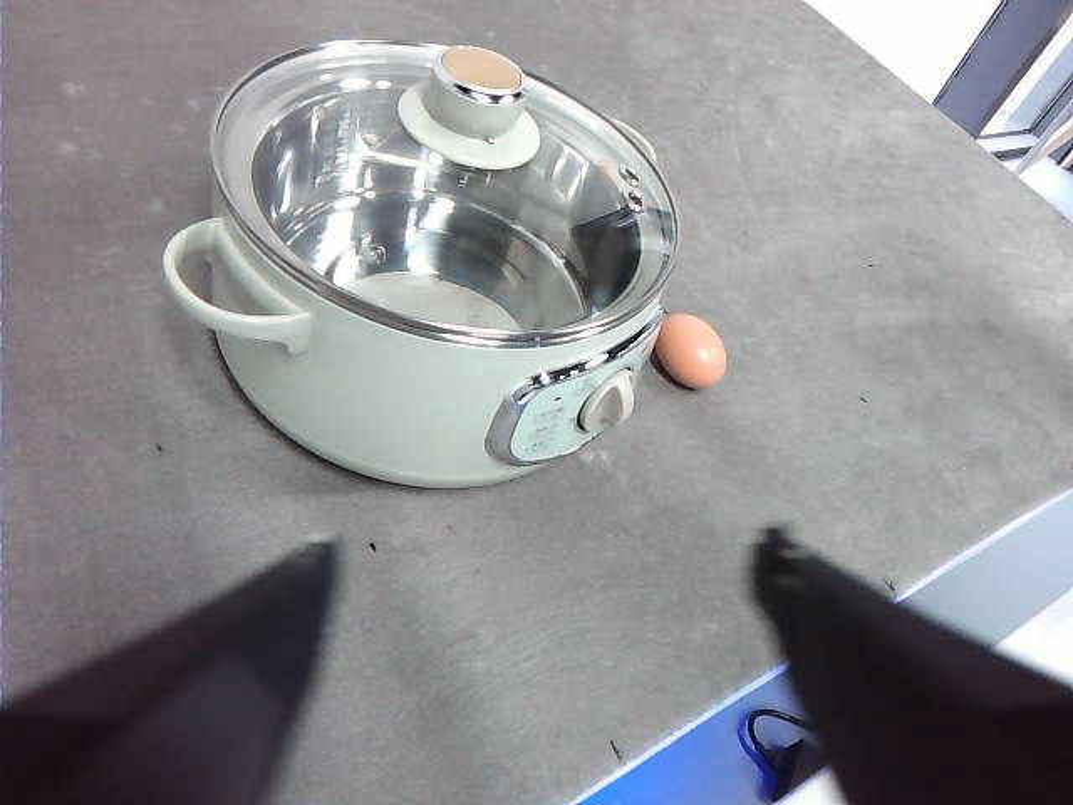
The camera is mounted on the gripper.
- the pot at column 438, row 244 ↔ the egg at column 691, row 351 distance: 7.3 in
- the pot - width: 8.7 in
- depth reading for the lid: 18.7 in
